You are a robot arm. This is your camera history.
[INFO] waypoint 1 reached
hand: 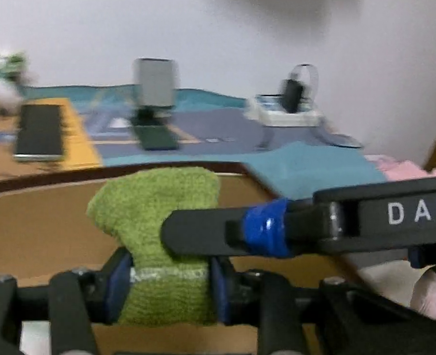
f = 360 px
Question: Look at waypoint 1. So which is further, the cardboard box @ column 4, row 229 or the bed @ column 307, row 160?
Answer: The bed is the farther one.

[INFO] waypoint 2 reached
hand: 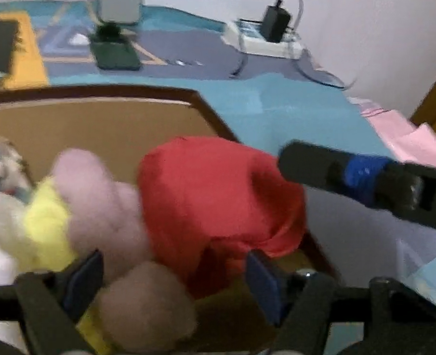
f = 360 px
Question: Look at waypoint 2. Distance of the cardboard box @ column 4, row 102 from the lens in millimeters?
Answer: 222 mm, roughly.

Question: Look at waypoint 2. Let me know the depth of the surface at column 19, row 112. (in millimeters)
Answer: It's about 231 mm away.

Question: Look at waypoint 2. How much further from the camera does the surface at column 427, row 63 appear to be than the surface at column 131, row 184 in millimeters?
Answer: The gap is 863 mm.

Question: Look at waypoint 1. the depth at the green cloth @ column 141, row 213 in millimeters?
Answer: Somewhere near 137 mm.

